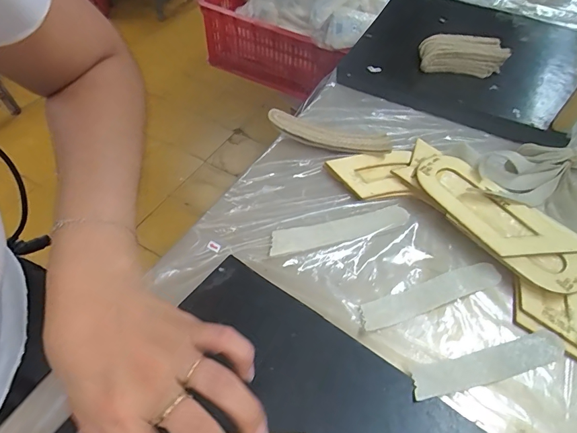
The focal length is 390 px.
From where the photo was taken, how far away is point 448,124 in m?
0.500

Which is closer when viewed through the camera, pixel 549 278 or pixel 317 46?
pixel 549 278

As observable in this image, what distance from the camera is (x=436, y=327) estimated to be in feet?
1.099

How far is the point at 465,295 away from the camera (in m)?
0.352

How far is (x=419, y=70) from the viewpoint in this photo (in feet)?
1.764

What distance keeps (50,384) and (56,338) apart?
98mm

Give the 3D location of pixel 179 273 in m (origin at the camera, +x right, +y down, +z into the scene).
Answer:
(-0.097, 0.051, 0.352)

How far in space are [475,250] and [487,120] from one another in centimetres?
19.9

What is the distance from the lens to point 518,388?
0.304 meters

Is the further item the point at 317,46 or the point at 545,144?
the point at 317,46

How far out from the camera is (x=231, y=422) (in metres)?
0.214

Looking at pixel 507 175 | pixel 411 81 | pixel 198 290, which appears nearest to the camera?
pixel 198 290

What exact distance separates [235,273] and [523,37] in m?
0.605

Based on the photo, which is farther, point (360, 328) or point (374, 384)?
point (360, 328)

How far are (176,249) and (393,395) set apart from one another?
224 millimetres

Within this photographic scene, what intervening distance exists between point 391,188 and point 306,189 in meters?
0.091

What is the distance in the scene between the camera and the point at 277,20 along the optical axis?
3.283 feet

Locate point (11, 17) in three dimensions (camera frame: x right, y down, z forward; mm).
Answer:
(-149, -107, 212)

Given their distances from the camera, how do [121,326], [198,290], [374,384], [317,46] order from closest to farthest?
1. [121,326]
2. [374,384]
3. [198,290]
4. [317,46]

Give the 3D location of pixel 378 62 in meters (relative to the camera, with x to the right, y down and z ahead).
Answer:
(0.125, -0.213, 0.545)

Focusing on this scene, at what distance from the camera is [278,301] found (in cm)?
32.2

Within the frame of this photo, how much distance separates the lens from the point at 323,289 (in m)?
0.349

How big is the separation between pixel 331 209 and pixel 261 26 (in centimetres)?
75.9
